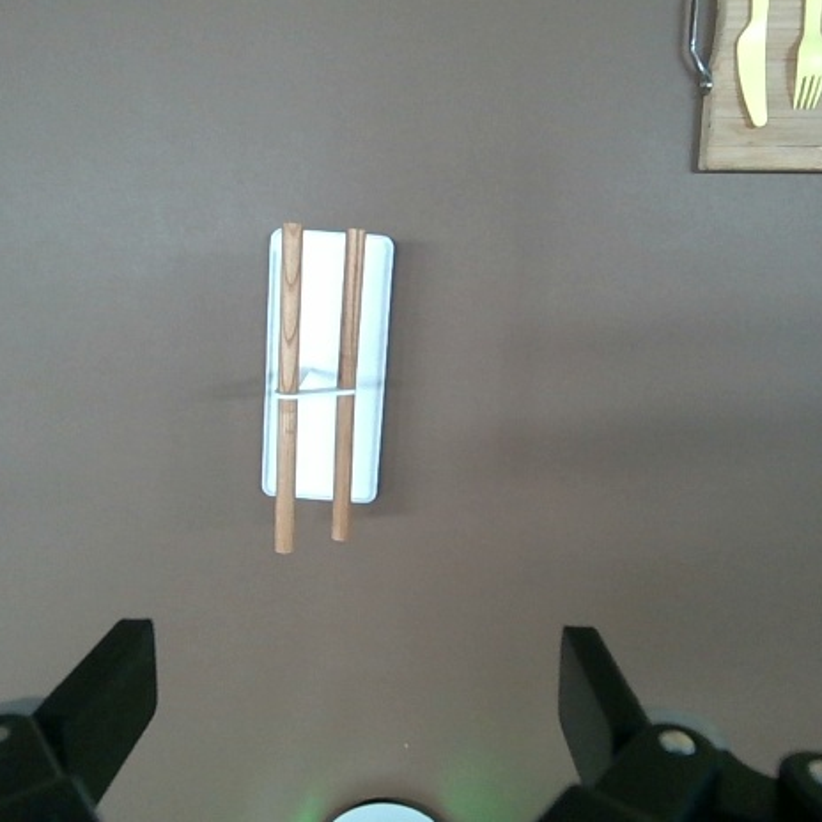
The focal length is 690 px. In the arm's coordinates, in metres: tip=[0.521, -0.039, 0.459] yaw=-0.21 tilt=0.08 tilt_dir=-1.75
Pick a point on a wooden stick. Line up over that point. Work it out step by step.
Wooden stick: at (355, 238)
Going straight down, the gripper lands at: (390, 390)
Offset right in the image ≈ -0.021 m
Offset up in the image ≈ 0.125 m
Image right, in the arm's axes = (cos(yaw), sin(yaw)) = (cos(-0.21), sin(-0.21)) = (0.978, -0.208)
Image up, in the arm's axes = (-sin(yaw), cos(yaw)) = (0.208, 0.978)
Move = offset right × image right + offset up × image up = -0.021 × (0.978, -0.208) + 0.125 × (0.208, 0.978) = (0.005, 0.127) m
Target = tip + move = (0.521, -0.039) + (0.005, 0.127) = (0.526, 0.088) m
Length of the move = √(0.005² + 0.127²) = 0.127 m
Lined up before the move (within 0.02 m)? 0.127 ≥ 0.02, so no
